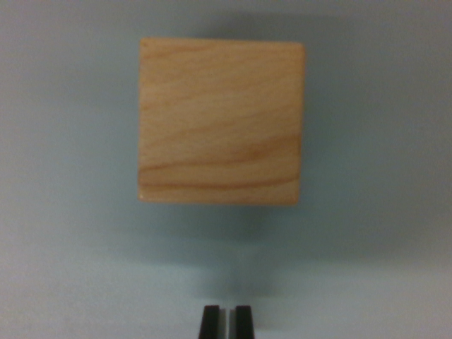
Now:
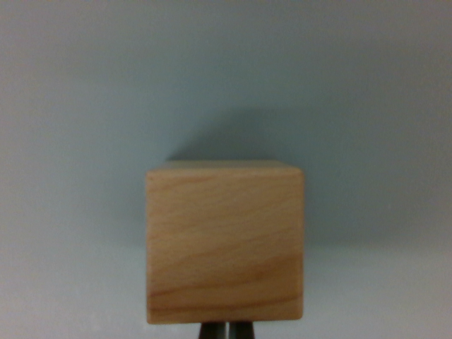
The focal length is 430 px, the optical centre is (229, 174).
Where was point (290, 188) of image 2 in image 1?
moved
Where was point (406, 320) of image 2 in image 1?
[413, 59]
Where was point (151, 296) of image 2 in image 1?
moved
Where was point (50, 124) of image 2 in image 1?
out of view
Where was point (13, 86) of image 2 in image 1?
out of view
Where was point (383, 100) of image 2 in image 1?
out of view
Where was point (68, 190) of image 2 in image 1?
out of view
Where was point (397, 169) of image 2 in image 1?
out of view
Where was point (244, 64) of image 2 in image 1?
out of view
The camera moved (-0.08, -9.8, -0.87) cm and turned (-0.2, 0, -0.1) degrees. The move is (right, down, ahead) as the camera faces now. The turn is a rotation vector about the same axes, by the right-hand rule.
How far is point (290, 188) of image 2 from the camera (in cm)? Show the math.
Same point in image 1: it moved, so can't triangulate
Estimated depth ≈ 11.5 cm
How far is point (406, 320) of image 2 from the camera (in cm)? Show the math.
Same point in image 1: (413, 59)
Lens distortion: small
With the camera's turn undone = (413, 59) rotated by (0.2, 0, 0.1) degrees = (413, 58)
Shift in y = 58 - 320 = -262 px
Pixels from centre = 58 - 174 = -116 px
Depth = (focal length * move down - pixels from centre * move ahead) / shift = (430 * (-9.8) - (-116) * (-0.87)) / (-262) = (-4214 - 100.92) / (-262) = -4314.92 / (-262) = 16.5 cm
